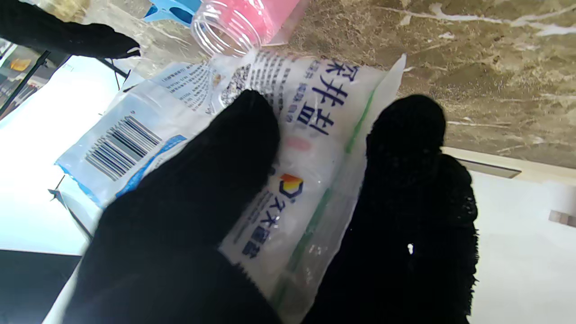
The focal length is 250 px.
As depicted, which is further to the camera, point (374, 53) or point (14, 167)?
point (14, 167)

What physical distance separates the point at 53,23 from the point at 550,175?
0.69 meters

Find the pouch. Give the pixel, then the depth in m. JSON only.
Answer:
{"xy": [310, 149], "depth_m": 0.079}

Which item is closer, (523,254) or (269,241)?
(269,241)

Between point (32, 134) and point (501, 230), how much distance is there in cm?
343.5

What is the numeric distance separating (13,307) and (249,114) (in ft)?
11.03

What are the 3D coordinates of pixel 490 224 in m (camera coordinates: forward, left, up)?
(0.439, -0.359, -0.105)

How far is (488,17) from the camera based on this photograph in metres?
0.21

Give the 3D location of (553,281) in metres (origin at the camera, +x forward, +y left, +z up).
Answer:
(0.373, -0.408, -0.180)

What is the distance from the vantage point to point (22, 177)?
2.36 metres

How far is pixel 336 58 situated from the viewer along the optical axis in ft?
1.11

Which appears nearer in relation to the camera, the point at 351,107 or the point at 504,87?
the point at 351,107

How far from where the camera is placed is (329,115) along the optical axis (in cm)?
8.1

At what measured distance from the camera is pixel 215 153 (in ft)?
0.22

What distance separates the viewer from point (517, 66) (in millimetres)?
240

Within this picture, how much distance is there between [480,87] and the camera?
28.4 centimetres

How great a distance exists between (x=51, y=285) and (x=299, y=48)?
3435mm

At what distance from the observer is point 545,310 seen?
1.194 ft
